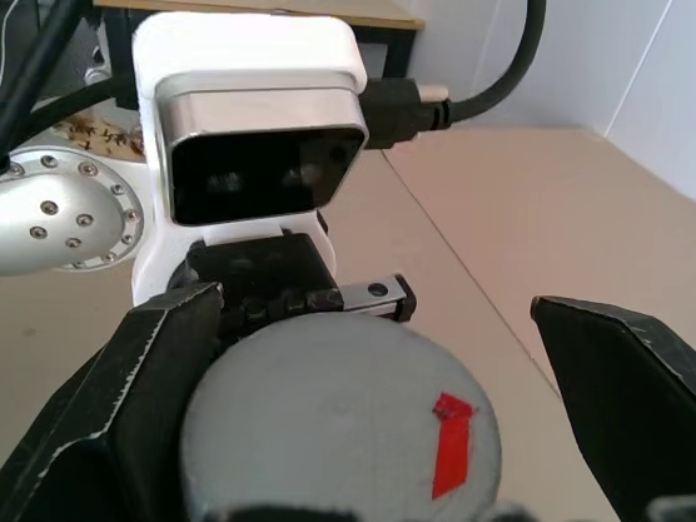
Depth to the spot at pixel (302, 29), please. 4.0 inches
Is the camera closer to the spot at pixel (396, 257) than to the spot at pixel (318, 493)? Return a boolean. false
What's the distance to the spot at pixel (58, 431) from the camera position? 2.3 inches
Estimate the distance between the camera and the spot at pixel (689, 368). 2.6 inches
Find the depth of the spot at pixel (470, 273). 18.6 inches
How far from the camera would you say the spot at pixel (149, 349) is? 2.6 inches
